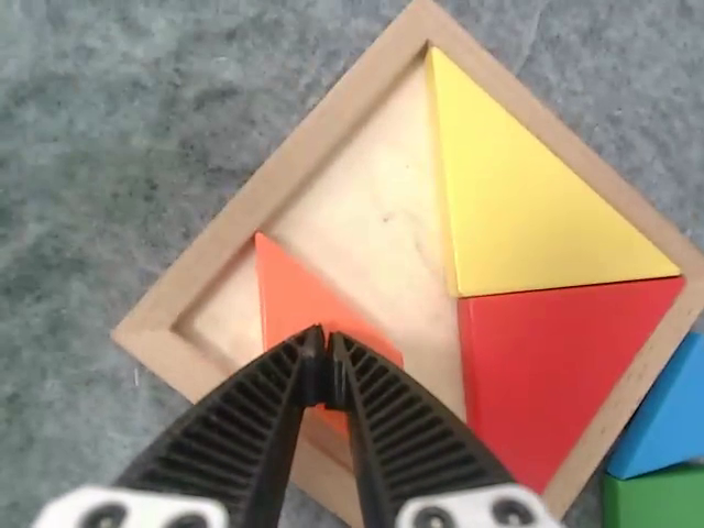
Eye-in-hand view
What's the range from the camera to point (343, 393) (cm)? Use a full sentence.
Point (343, 393) sits 11.4 cm from the camera.
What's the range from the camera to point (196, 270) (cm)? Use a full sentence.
Point (196, 270) sits 13.2 cm from the camera.
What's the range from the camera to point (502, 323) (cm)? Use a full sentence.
Point (502, 323) sits 13.8 cm from the camera.
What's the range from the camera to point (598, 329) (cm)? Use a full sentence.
Point (598, 329) sits 14.3 cm from the camera.
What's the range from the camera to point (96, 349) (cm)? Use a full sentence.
Point (96, 349) sits 12.8 cm from the camera.
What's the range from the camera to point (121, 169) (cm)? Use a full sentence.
Point (121, 169) sits 13.2 cm from the camera.
